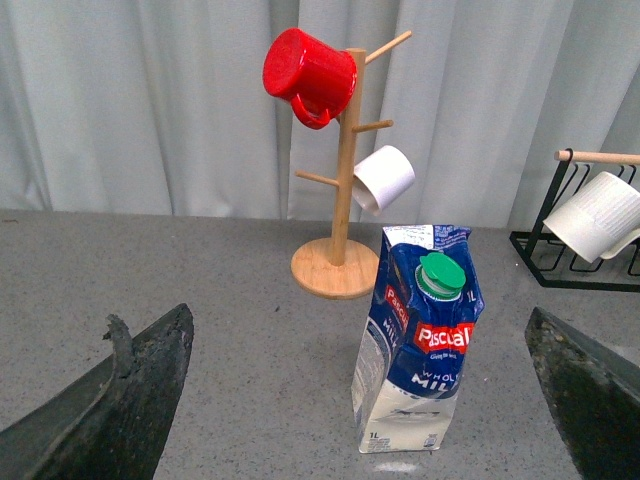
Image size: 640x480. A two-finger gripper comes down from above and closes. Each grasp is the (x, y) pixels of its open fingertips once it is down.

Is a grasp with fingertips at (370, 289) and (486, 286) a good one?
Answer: Yes

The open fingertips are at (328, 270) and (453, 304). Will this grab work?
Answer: No

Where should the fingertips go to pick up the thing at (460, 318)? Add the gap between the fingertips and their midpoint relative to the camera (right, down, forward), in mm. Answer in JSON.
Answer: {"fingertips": [[366, 269], [492, 305]], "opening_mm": 90, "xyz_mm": [77, 29, 285]}

